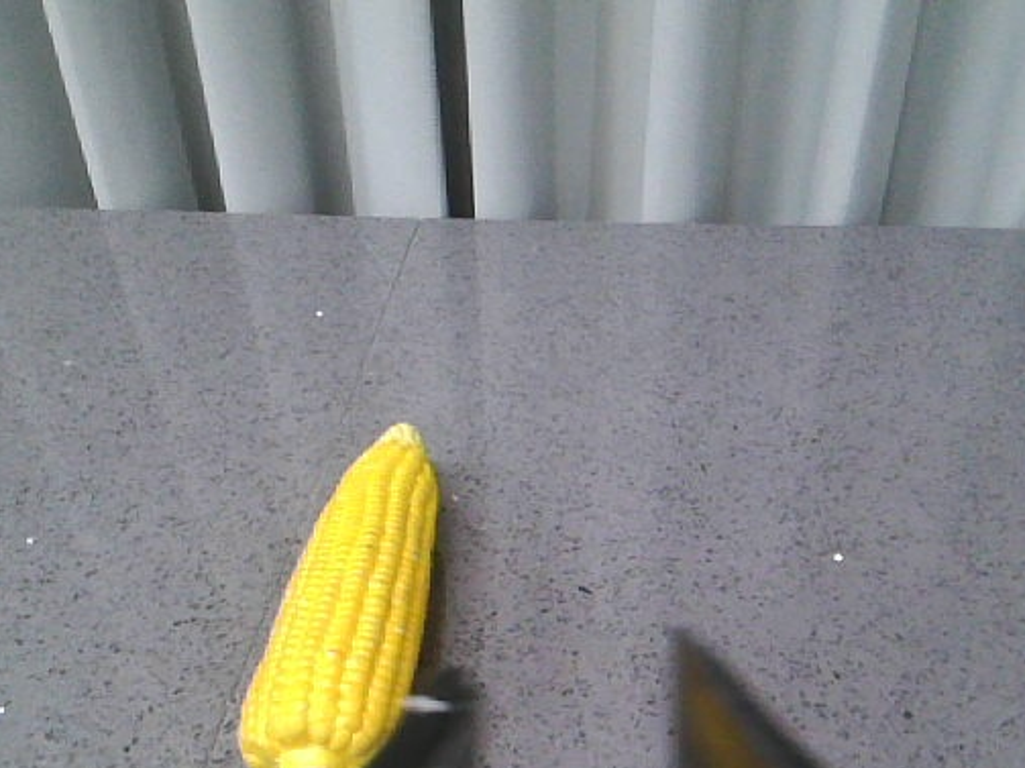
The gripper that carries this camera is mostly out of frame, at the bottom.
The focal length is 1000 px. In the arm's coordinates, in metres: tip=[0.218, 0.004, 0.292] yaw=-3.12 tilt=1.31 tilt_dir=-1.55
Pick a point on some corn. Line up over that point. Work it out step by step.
Corn: at (335, 673)
Spot straight below the gripper: below the picture
Gap right in the picture ≈ -0.076 m
Gap up in the picture ≈ 0.132 m
Picture right, in the arm's axes = (cos(yaw), sin(yaw)) = (cos(-3.12), sin(-3.12)) = (-1.000, -0.022)
Picture up, in the arm's axes = (-sin(yaw), cos(yaw)) = (0.022, -1.000)
Move = gap right * picture right + gap up * picture up = -0.076 * (-1.000, -0.022) + 0.132 * (0.022, -1.000) = (0.079, -0.130) m
Target = tip + move = (0.218, 0.004) + (0.079, -0.130) = (0.297, -0.126) m
Length of the move = sqrt(0.079^2 + (-0.130)^2) = 0.152 m
Lined up before the move (within 0.02 m)? 0.152 >= 0.02, so no
